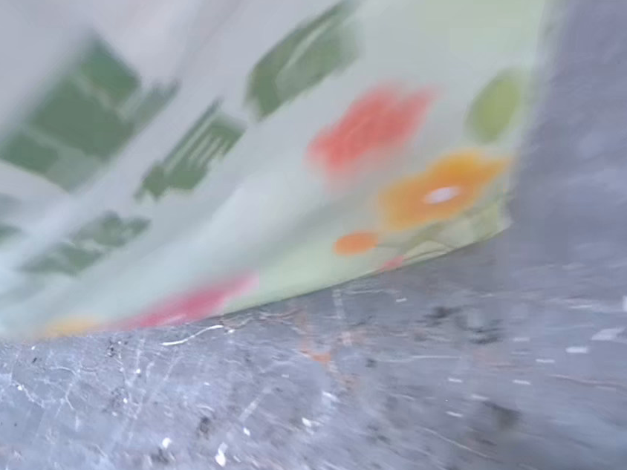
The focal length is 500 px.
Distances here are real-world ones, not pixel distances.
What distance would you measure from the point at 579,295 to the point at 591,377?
0.113 ft

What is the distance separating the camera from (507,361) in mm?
209

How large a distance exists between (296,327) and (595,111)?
0.615ft

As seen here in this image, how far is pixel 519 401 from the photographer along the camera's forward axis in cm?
19.8

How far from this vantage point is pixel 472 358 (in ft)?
0.698

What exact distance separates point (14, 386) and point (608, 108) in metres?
0.346

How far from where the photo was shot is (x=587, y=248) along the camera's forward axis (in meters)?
0.230

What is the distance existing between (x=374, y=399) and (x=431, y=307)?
0.159ft

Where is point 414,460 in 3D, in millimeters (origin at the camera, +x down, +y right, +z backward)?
(83, 39, -194)

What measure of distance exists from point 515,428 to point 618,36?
0.224m

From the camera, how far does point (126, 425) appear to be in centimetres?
23.1

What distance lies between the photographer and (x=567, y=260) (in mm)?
228

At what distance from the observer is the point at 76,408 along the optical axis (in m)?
0.243

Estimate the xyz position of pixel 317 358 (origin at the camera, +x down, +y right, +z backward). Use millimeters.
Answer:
(54, 1, -229)

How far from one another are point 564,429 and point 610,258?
7.6cm

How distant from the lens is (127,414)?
234 mm

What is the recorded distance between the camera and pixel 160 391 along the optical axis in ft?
0.778

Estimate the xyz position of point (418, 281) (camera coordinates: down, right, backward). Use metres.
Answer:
(0.021, 0.048, -0.240)
